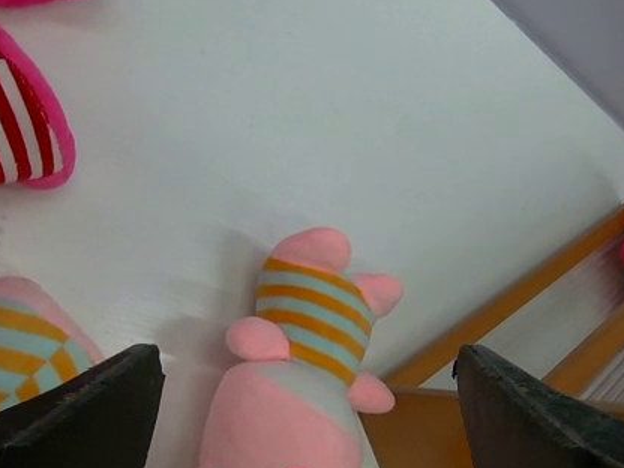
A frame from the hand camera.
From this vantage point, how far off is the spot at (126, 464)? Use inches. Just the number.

4.9

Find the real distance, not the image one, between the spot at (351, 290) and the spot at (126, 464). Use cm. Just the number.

27.2

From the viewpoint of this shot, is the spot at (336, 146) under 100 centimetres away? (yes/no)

Yes

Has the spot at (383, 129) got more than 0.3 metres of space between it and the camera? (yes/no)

Yes

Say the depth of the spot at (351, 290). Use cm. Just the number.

38.8

